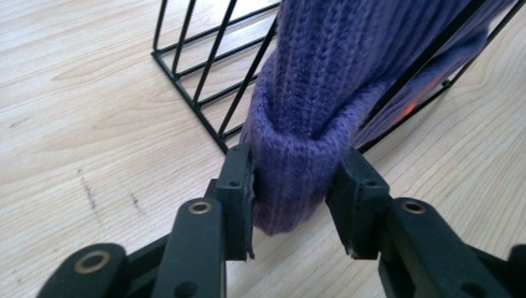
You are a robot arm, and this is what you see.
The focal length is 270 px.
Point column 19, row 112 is 0.0 cm above the table.
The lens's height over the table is 16.2 cm.
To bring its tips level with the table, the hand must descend 6.0 cm.
